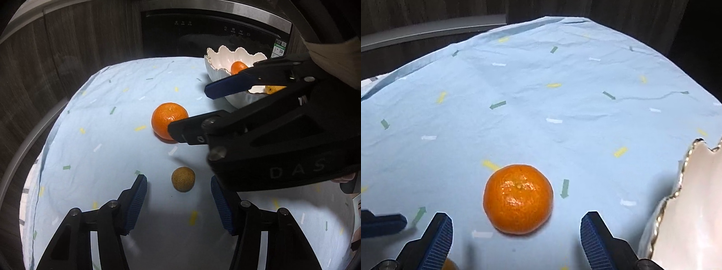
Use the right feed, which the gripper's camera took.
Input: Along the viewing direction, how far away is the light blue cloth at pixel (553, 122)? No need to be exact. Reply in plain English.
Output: From the lens, the light blue cloth at pixel (553, 122) is about 22 cm away.
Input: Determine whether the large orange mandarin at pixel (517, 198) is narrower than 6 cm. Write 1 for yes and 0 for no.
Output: 1
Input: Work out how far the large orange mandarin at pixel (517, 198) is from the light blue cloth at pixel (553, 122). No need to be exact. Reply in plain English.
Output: In the real scene, the large orange mandarin at pixel (517, 198) and the light blue cloth at pixel (553, 122) are separated by 10 cm, point to point.
